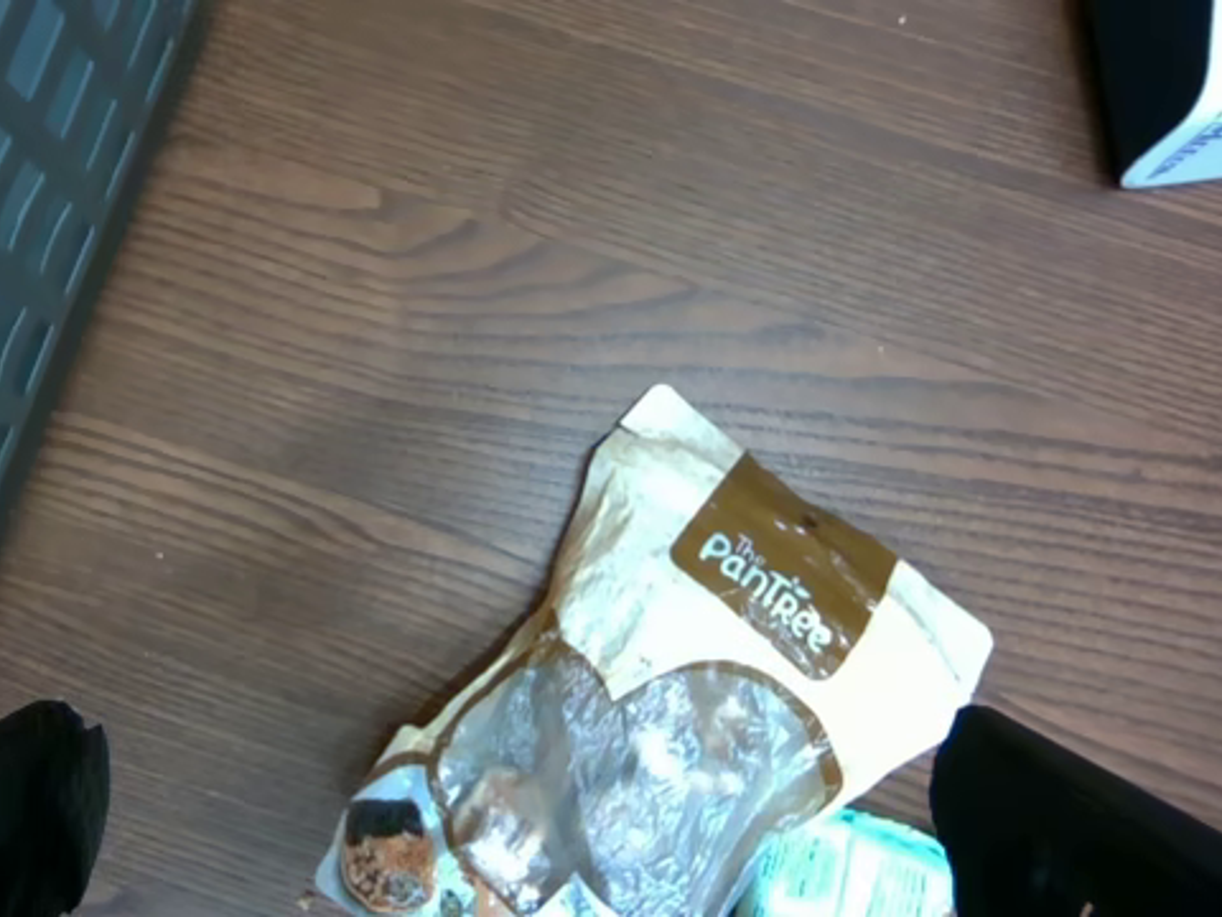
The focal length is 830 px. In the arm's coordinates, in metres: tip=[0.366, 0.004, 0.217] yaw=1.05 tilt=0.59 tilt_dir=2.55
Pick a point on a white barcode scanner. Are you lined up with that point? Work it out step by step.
White barcode scanner: pixel (1197, 59)
Spot straight below the gripper: (460, 624)
Offset right in the picture ≈ 0.261 m
Offset up in the picture ≈ 0.204 m
Picture right, in the arm's axes = (cos(yaw), sin(yaw)) = (cos(1.05), sin(1.05)) = (0.498, 0.867)
Picture up, in the arm's axes = (-sin(yaw), cos(yaw)) = (-0.867, 0.498)
Move = offset right × picture right + offset up × picture up = 0.261 × (0.498, 0.867) + 0.204 × (-0.867, 0.498) = (-0.047, 0.328) m
Target = tip + move = (0.366, 0.004) + (-0.047, 0.328) = (0.319, 0.332) m
Distance to move = √((-0.047)² + 0.328²) = 0.331 m
Lined up (within 0.02 m)? 0.331 ≥ 0.02, so no
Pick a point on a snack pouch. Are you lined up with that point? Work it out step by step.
Snack pouch: pixel (739, 663)
Spot straight below the gripper: (460, 624)
Offset right in the picture ≈ 0.096 m
Offset up in the picture ≈ -0.011 m
Picture right, in the arm's axes = (cos(yaw), sin(yaw)) = (cos(1.05), sin(1.05)) = (0.498, 0.867)
Picture up, in the arm's axes = (-sin(yaw), cos(yaw)) = (-0.867, 0.498)
Move = offset right × picture right + offset up × picture up = 0.096 × (0.498, 0.867) + (-0.011) × (-0.867, 0.498) = (0.057, 0.078) m
Target = tip + move = (0.366, 0.004) + (0.057, 0.078) = (0.423, 0.082) m
Distance to move = √(0.057² + 0.078²) = 0.097 m
Lined up (within 0.02 m)? 0.097 ≥ 0.02, so no
